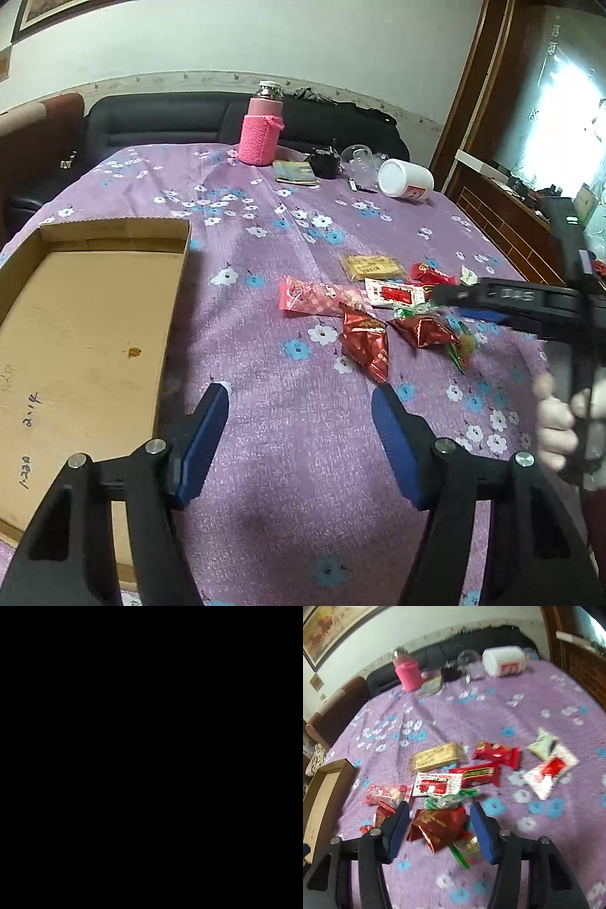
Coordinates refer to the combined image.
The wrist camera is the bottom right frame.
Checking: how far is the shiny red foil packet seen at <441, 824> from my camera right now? Approximately 0.133 m
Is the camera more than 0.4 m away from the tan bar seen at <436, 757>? No
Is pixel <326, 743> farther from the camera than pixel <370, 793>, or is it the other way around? Pixel <326, 743>
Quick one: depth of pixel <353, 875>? Approximately 0.125 m
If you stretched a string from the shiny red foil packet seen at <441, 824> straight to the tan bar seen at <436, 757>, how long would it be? Approximately 0.111 m
